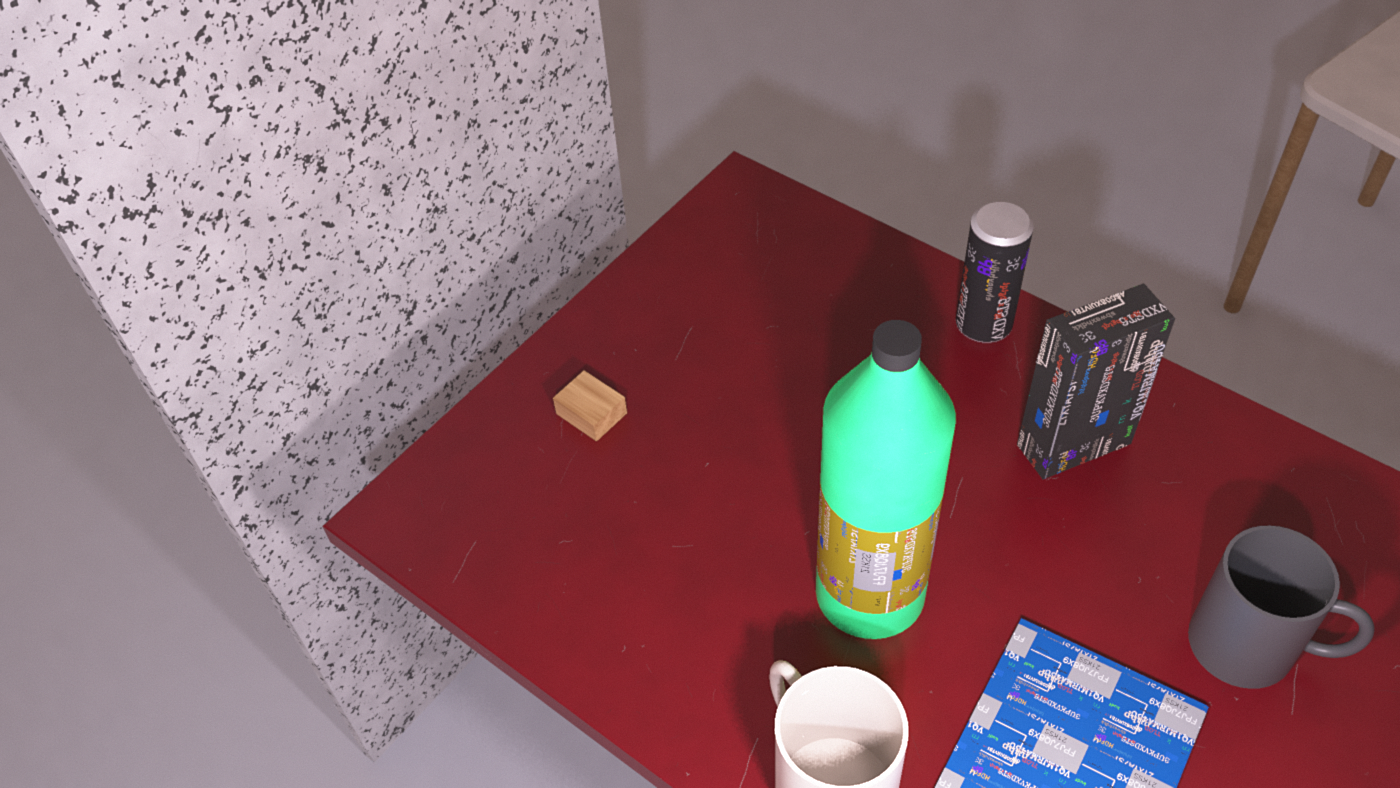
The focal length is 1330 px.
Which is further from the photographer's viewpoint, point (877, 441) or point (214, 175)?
point (214, 175)

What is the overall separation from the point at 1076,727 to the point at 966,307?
394 millimetres

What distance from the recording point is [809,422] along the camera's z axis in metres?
1.177

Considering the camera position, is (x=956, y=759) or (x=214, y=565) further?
(x=214, y=565)

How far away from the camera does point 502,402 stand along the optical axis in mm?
1207

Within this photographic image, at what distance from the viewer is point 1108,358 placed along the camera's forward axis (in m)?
1.021

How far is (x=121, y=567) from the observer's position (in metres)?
2.002

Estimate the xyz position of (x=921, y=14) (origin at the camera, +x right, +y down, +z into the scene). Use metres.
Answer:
(0.460, -0.789, 2.756)

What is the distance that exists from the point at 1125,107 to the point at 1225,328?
0.568m

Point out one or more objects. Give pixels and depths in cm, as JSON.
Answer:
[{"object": "block", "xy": [590, 405], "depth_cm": 117.1}]

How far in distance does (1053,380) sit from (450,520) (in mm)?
513

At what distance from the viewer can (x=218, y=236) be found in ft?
3.724

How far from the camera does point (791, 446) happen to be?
1.161 metres

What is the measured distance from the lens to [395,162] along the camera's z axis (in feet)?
4.164

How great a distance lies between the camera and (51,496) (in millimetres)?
2091

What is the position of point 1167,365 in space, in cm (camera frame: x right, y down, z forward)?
(42.2, -2.6, 119.8)

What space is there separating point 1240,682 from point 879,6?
2.058 m

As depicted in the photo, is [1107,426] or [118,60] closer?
[118,60]
